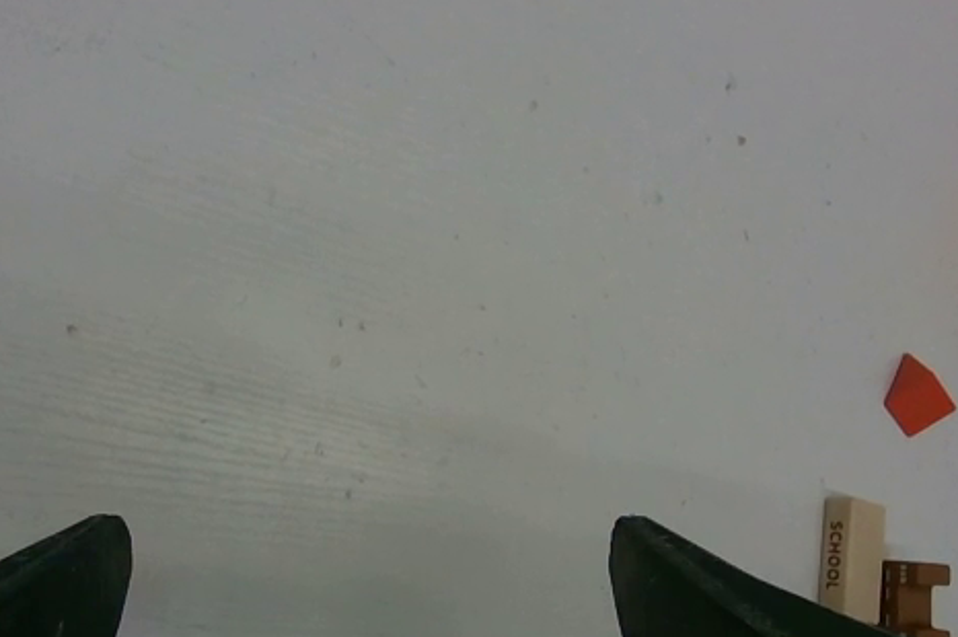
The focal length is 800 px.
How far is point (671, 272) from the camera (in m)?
0.35
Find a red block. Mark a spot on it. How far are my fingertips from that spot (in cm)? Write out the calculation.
Where the fingertips would meet: pixel (361, 572), depth ≈ 14.8 cm
Red block: pixel (919, 401), depth ≈ 44.0 cm
Ahead = object depth − fingertip depth = 44.0 − 14.8 = 29.2 cm
Right of the fingertips ≈ 29.3 cm
Down from the fingertips ≈ -4.5 cm
Distance = √(ahead² + right² + down²) = √(29.2² + 29.3² + (-4.5)²) = 41.6 cm
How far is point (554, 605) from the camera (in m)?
0.31
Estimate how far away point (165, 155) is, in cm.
24.8
